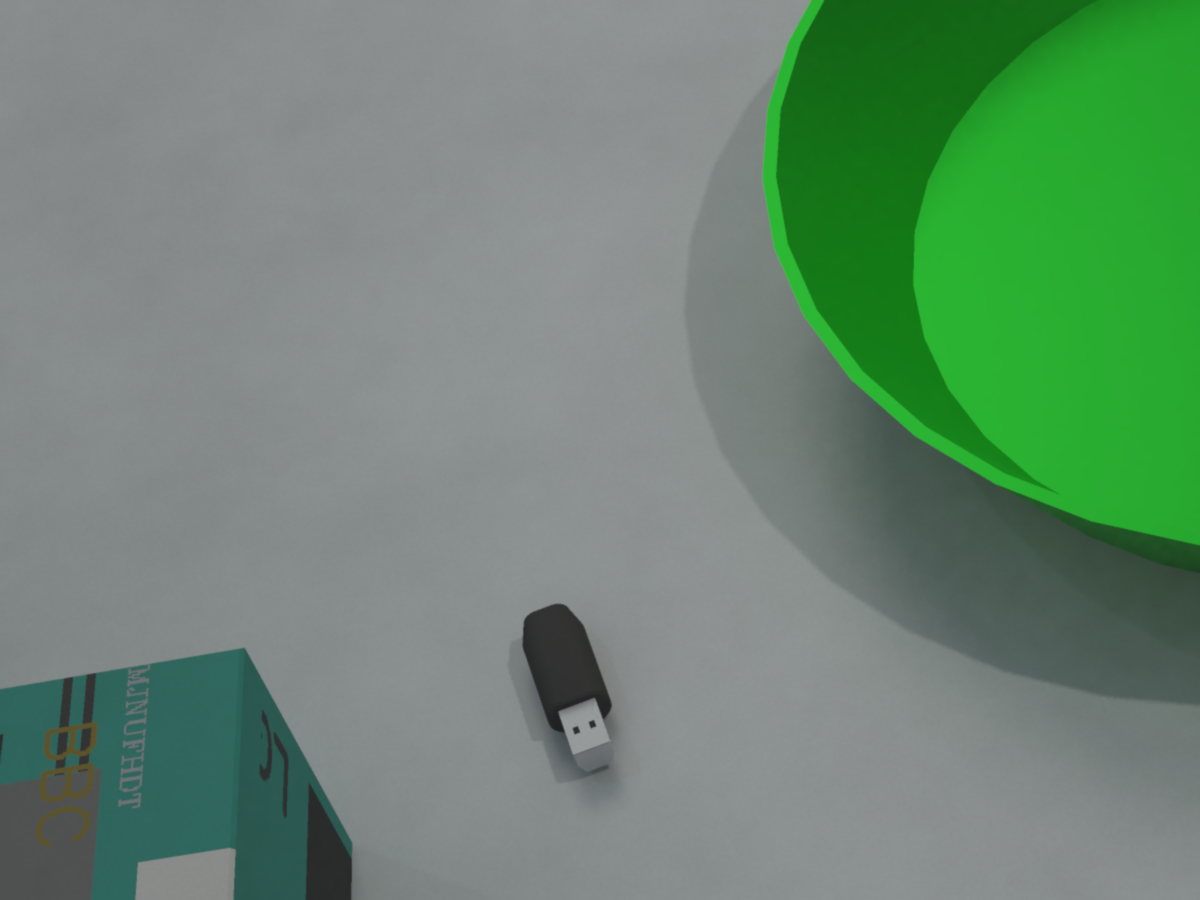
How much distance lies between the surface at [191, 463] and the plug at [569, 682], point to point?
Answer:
4.9 inches
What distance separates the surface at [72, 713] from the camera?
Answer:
21.8 inches
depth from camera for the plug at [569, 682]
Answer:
24.0 inches
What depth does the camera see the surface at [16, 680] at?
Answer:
25.9 inches
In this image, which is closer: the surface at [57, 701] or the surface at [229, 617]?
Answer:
The surface at [57, 701]
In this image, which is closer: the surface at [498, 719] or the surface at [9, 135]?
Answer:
The surface at [498, 719]
